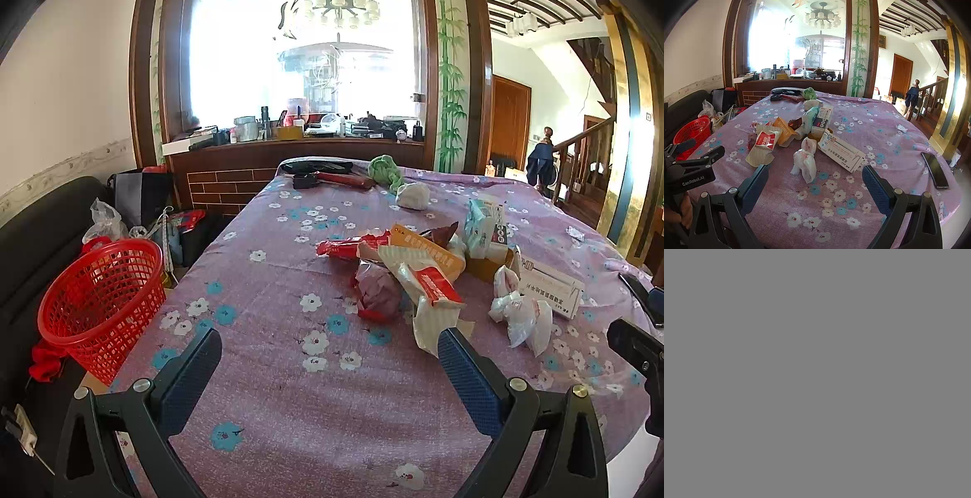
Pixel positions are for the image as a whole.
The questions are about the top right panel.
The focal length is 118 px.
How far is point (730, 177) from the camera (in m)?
0.20
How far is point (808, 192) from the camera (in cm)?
19.5
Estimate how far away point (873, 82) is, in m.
0.89
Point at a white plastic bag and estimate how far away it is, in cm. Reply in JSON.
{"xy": [805, 163], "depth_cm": 20.8}
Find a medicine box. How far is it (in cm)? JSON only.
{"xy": [841, 153], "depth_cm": 26.1}
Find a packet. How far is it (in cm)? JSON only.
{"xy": [765, 143], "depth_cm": 24.5}
